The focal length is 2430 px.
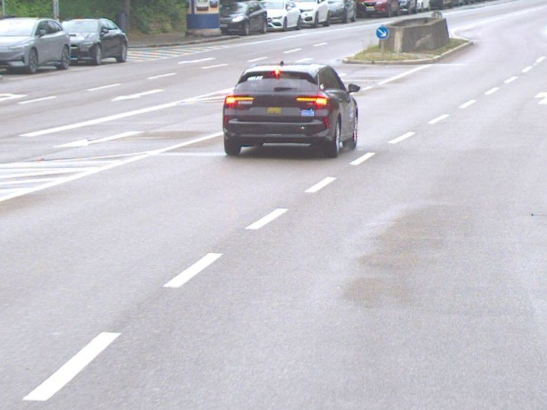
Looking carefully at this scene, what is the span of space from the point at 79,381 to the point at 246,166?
73.1 feet

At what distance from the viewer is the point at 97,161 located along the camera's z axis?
3605 cm

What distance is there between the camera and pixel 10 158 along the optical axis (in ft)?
118

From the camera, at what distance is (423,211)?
1073 inches

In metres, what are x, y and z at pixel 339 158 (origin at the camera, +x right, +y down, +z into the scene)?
(0.98, -0.68, 35.97)

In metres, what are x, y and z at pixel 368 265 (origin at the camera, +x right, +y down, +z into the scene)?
(0.80, 0.50, 20.34)

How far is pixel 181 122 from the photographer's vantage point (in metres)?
47.2

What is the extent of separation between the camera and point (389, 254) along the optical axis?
2194cm

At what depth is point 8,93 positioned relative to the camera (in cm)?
5762

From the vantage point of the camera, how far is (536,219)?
86.2ft

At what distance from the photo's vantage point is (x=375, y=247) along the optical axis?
73.4ft

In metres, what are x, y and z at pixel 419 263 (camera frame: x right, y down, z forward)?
(1.26, 0.50, 20.94)

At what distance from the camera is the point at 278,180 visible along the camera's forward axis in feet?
105

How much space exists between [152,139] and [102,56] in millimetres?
32368
